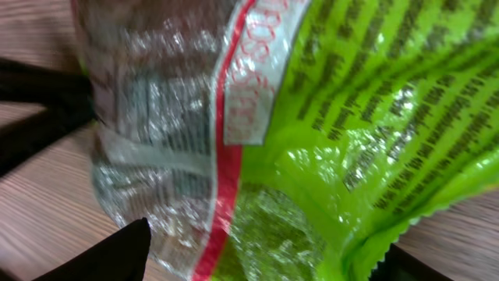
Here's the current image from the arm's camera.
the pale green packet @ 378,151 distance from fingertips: 5 centimeters
